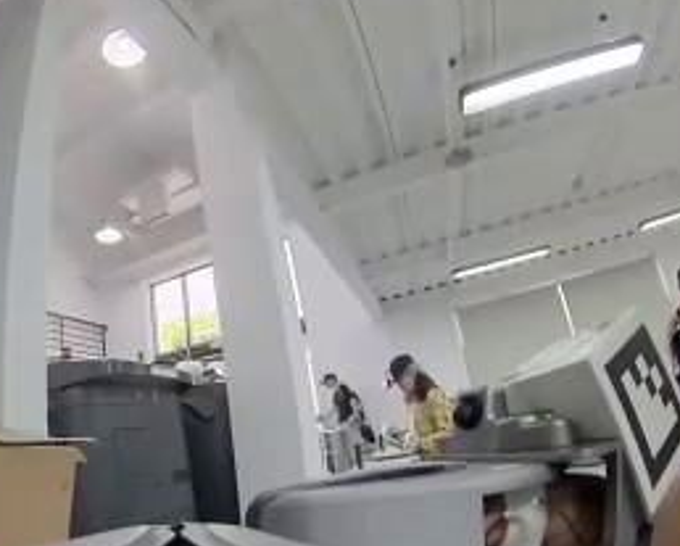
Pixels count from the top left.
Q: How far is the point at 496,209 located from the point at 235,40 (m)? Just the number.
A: 3.45
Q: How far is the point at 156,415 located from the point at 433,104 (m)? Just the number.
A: 2.57
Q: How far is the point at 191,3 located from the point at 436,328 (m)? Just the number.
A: 5.13
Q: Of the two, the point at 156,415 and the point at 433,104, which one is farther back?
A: point at 433,104
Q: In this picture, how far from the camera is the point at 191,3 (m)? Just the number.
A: 1.50
